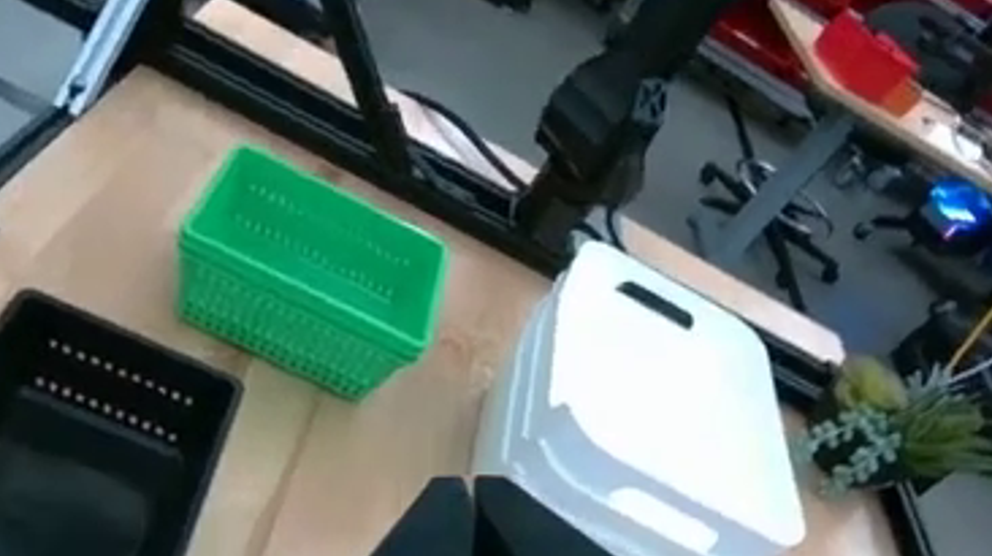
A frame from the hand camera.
Side to side, the width of the green basket @ (x=329, y=261) is about 0.151 meters.
The distance separating the black slotted plastic basket @ (x=9, y=546) and the green basket @ (x=329, y=261) is roughly 0.278 meters.
The estimated depth of the black slotted plastic basket @ (x=9, y=546) from the camera is 0.375 meters.
